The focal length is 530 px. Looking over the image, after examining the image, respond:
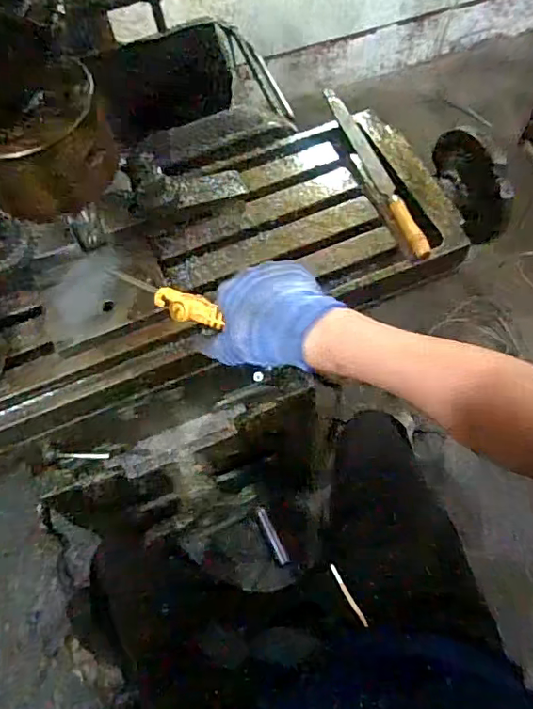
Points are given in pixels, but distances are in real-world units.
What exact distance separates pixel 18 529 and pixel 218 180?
1111mm

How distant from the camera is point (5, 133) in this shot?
407mm

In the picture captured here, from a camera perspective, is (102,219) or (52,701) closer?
(102,219)

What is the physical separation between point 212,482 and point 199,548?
3.48 inches

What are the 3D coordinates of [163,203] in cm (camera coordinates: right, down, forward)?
(-11.2, -16.4, 57.8)

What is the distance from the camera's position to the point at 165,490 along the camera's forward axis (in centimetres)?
72.4

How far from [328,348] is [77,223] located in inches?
12.64

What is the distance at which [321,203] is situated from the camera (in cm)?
63.3

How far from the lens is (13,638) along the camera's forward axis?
124.2cm

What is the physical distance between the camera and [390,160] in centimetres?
65.8

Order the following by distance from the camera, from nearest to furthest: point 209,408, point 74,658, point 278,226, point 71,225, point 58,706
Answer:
point 71,225, point 278,226, point 209,408, point 74,658, point 58,706

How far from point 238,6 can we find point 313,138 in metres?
1.22

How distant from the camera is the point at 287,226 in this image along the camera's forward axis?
2.037 ft

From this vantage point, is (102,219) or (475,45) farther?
(475,45)

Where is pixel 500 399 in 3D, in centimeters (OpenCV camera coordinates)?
(17.7, 3.4, 40.2)

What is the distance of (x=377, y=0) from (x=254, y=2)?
1.471ft

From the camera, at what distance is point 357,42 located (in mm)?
1915

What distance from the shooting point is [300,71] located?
192.3 centimetres

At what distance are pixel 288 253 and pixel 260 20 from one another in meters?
1.42

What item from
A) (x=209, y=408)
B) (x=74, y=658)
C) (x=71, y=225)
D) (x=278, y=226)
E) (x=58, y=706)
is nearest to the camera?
(x=71, y=225)

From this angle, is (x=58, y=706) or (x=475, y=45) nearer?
(x=58, y=706)

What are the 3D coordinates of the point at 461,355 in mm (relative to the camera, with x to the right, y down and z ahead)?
(140, 1, 382)

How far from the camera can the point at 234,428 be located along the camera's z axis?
0.70 m
